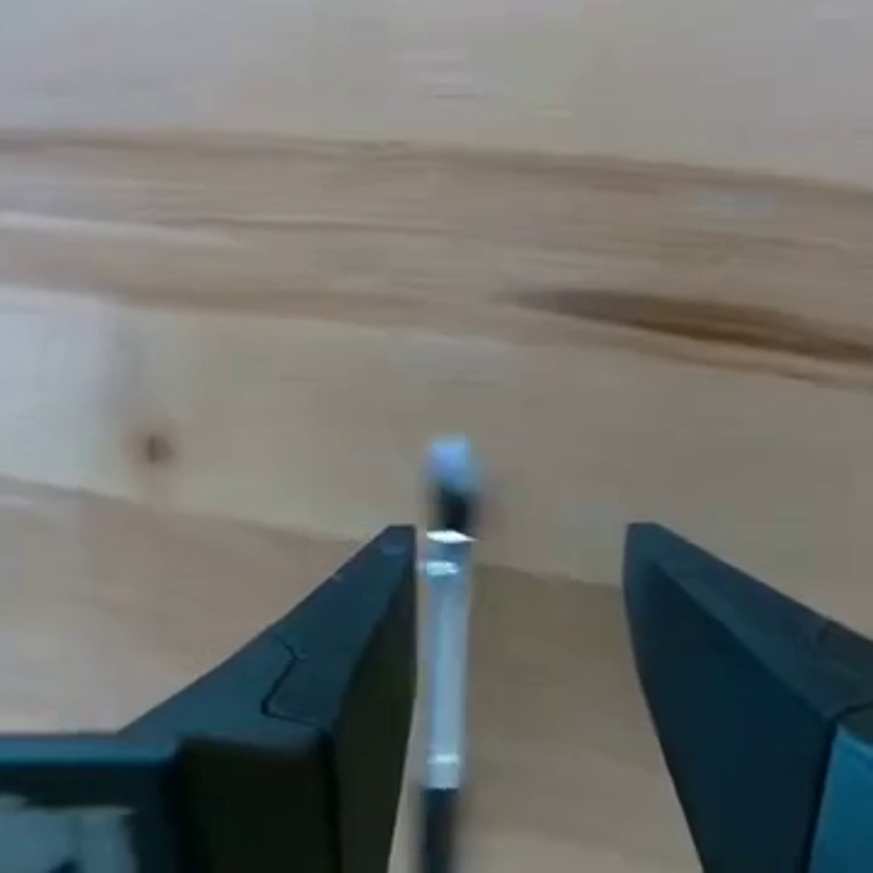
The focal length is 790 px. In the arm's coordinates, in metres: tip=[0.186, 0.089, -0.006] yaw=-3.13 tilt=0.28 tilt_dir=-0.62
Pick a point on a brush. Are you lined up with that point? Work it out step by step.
Brush: pixel (444, 617)
Where the gripper would land: (549, 532)
Gap right in the picture ≈ -0.016 m
Gap up in the picture ≈ -0.015 m
Picture right, in the arm's axes = (cos(yaw), sin(yaw)) = (cos(-3.13), sin(-3.13)) = (-1.000, -0.012)
Picture up, in the arm's axes = (-sin(yaw), cos(yaw)) = (0.012, -1.000)
Move = gap right × picture right + gap up × picture up = -0.016 × (-1.000, -0.012) + (-0.015) × (0.012, -1.000) = (0.016, 0.015) m
New position = tip + move = (0.186, 0.089) + (0.016, 0.015) = (0.202, 0.104) m
Distance to move = √(0.016² + 0.015²) = 0.022 m
Lined up (within 0.02 m)? 0.022 ≥ 0.02, so no
